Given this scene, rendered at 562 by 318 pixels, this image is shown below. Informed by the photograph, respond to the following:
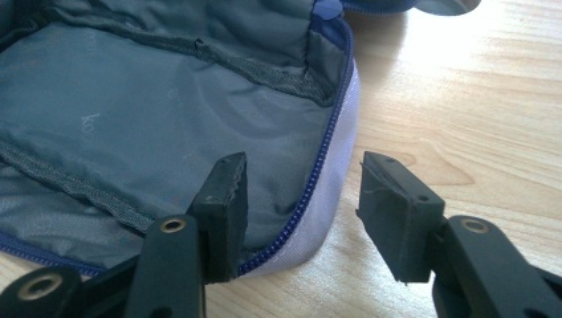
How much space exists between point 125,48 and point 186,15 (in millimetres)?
42

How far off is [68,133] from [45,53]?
70mm

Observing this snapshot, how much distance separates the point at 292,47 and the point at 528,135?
122mm

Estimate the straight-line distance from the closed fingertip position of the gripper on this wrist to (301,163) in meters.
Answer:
0.017

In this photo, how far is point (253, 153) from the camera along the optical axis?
13.2 cm

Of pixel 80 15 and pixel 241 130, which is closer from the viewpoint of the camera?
pixel 241 130

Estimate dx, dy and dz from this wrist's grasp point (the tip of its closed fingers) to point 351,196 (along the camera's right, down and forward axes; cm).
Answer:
(2.3, 1.0, 1.6)

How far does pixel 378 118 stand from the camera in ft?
0.478

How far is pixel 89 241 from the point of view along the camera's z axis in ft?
0.324

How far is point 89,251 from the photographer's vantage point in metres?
0.096

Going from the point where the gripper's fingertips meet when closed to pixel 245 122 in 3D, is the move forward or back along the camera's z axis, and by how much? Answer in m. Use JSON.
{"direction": "forward", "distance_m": 0.028}

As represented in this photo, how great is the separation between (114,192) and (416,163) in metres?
0.130

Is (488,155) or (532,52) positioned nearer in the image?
(488,155)

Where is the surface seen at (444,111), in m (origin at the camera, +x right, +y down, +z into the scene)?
(0.083, -0.024, 0.145)

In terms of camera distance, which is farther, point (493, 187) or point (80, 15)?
point (80, 15)

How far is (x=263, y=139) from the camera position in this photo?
13.5 centimetres

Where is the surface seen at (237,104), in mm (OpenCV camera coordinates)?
(-22, -28, 147)

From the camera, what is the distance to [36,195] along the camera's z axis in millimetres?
112

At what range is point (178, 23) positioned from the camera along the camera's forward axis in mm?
168

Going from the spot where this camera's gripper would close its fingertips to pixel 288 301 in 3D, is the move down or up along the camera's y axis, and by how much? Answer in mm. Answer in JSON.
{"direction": "down", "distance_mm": 49}

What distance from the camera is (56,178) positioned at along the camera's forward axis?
0.377 ft

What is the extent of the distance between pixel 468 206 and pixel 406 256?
2.78 inches

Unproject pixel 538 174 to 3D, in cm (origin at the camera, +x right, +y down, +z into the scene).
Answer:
(11.5, 0.7, 12.8)

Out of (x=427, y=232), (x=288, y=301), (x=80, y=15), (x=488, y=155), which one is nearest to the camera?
(x=427, y=232)

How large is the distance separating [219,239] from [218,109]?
0.291 ft

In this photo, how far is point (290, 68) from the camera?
153mm

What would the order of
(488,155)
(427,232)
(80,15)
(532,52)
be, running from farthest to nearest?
1. (80,15)
2. (532,52)
3. (488,155)
4. (427,232)
